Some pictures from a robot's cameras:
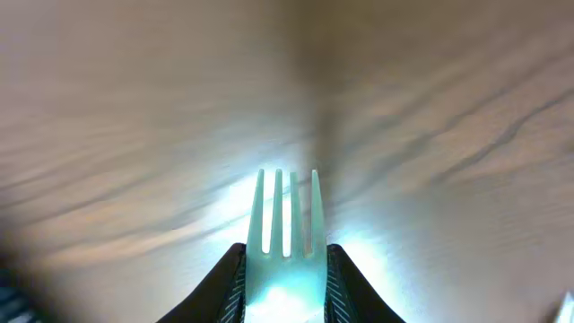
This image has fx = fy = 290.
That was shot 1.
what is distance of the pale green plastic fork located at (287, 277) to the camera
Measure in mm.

approximately 88 mm

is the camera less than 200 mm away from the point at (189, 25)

yep

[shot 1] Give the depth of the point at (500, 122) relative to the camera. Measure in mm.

approximately 154 mm

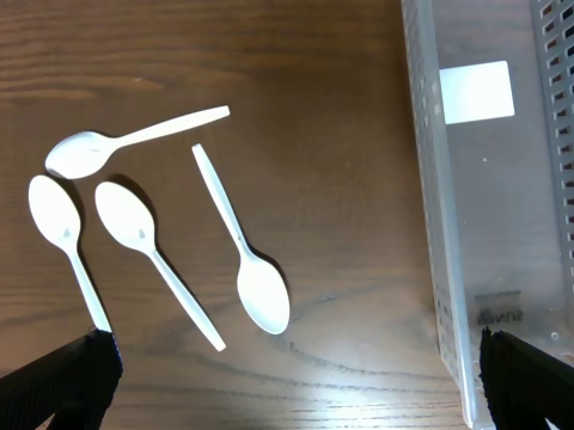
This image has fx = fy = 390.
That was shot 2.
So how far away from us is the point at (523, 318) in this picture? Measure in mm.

approximately 304 mm

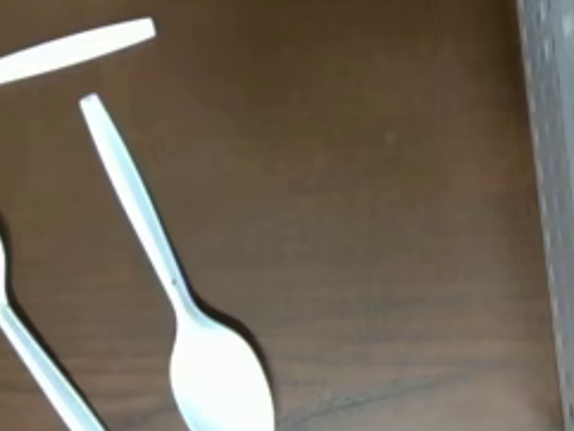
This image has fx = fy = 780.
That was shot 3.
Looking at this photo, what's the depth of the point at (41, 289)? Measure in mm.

approximately 326 mm

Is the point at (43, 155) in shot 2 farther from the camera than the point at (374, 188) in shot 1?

yep

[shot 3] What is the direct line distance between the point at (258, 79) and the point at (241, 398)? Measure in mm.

approximately 131 mm

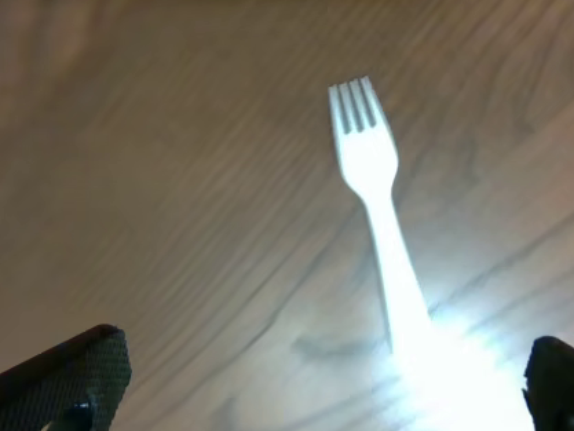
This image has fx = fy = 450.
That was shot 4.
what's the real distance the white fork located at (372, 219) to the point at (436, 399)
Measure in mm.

approximately 115 mm

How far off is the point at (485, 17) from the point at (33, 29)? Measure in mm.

approximately 212 mm

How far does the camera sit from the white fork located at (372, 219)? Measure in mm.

approximately 227 mm

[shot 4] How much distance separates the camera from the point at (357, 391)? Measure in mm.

approximately 255 mm

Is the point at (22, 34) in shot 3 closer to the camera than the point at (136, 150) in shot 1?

nope

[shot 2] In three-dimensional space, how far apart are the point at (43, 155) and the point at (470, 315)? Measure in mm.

approximately 385 mm

